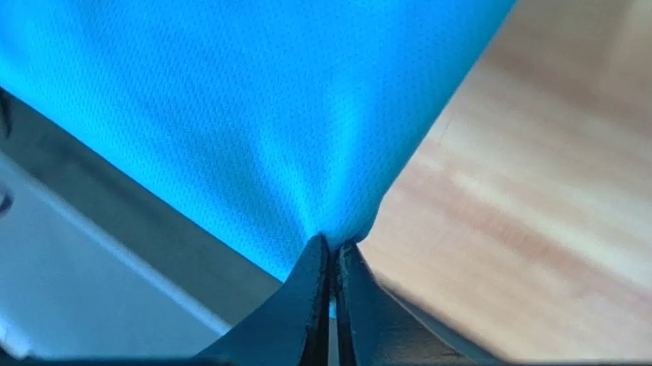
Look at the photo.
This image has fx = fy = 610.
Relative to the camera, the spot at pixel <591, 82> sits at a depth of 0.166 meters.
Judging by eye, the spot at pixel <257, 186> is 0.146 meters from the camera.
The estimated distance from the spot at pixel <260, 17> to the spot at pixel <543, 312> is 0.152 meters.
The z-distance from the camera to the spot at pixel <543, 312> is 0.224 meters.
Between the spot at pixel <326, 31> and the spot at pixel <22, 175>, the more distant from the lens is the spot at pixel <22, 175>.
